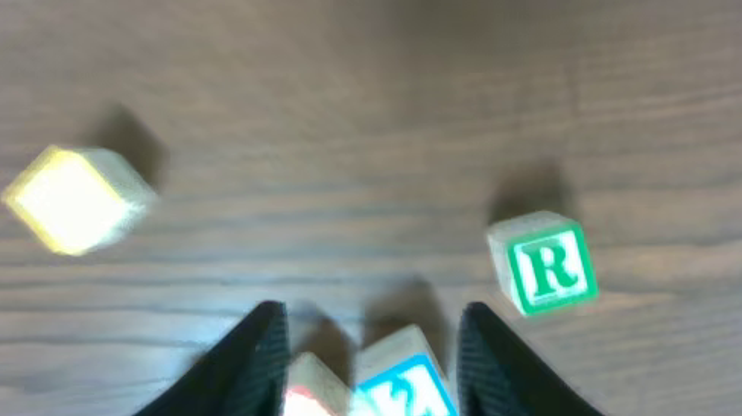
The sideways correction needed to align the end effector with the block at (542, 260) is 2.5in to the right.
In the gripper's forward direction, the gap from the tips to the block at (542, 260) measures 3.0in.
